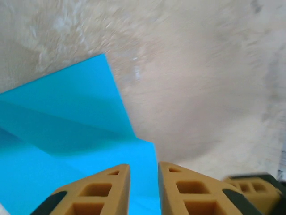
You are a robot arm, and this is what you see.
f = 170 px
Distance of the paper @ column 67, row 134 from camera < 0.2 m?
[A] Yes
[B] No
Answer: [A] Yes
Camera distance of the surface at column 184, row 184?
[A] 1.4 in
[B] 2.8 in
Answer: [B] 2.8 in
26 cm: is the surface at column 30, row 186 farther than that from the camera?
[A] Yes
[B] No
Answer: [B] No
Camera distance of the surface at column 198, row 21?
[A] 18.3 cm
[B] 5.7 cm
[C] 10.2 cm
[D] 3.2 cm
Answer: [A] 18.3 cm
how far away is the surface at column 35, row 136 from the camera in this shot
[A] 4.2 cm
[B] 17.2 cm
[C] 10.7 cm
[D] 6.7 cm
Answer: [C] 10.7 cm
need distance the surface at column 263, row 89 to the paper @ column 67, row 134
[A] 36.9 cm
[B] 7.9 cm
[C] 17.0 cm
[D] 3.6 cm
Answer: [A] 36.9 cm
